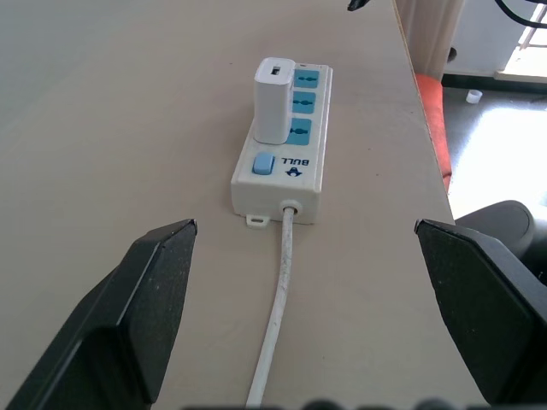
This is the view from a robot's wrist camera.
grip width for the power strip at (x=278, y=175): 0.051 metres
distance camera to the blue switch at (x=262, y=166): 0.201 metres
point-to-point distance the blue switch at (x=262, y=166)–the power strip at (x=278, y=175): 0.011 metres
